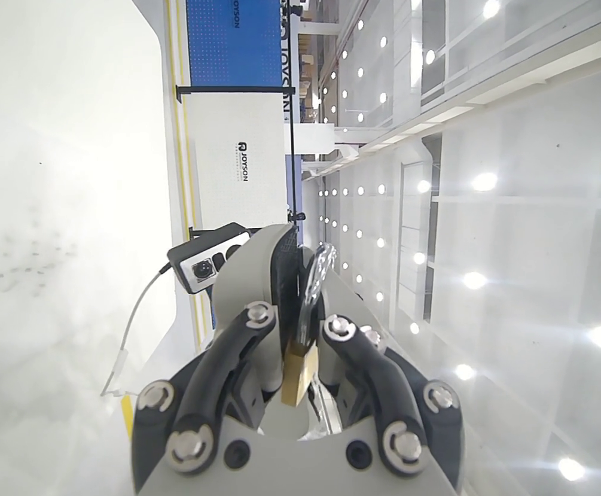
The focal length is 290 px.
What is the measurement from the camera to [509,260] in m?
3.93

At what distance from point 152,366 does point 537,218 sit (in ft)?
15.22

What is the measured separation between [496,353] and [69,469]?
5.27 m

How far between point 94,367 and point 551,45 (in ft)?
15.38

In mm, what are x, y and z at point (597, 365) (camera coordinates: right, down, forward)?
(3543, 1398, 3068)

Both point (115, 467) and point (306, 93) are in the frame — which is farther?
point (306, 93)

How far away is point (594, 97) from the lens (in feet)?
9.51

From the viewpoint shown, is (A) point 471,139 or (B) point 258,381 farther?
(A) point 471,139

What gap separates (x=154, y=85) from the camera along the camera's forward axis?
0.52 metres

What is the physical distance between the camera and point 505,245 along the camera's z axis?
3.98 m

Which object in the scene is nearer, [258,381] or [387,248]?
[258,381]

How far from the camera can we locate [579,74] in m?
2.96

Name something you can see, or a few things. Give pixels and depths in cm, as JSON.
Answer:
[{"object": "shackle", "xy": [314, 279], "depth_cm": 11.2}]

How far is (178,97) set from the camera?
2923 millimetres

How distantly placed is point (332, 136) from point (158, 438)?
6249 millimetres

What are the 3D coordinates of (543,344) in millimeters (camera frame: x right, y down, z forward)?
(3256, 1284, 3593)

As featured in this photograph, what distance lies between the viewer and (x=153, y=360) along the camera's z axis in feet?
7.21

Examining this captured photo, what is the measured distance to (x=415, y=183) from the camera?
547.7 centimetres
